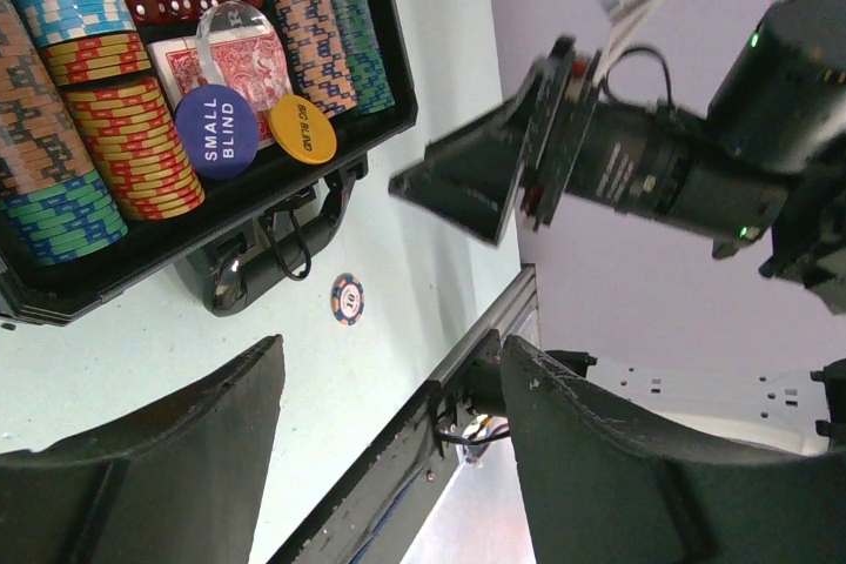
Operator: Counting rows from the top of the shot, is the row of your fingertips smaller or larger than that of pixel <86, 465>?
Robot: smaller
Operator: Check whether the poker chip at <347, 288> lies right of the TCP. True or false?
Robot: false
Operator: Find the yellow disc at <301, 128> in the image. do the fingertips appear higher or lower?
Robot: lower
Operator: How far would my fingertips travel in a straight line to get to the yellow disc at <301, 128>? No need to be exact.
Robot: around 20 centimeters
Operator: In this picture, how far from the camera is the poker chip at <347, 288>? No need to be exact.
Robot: around 42 centimeters
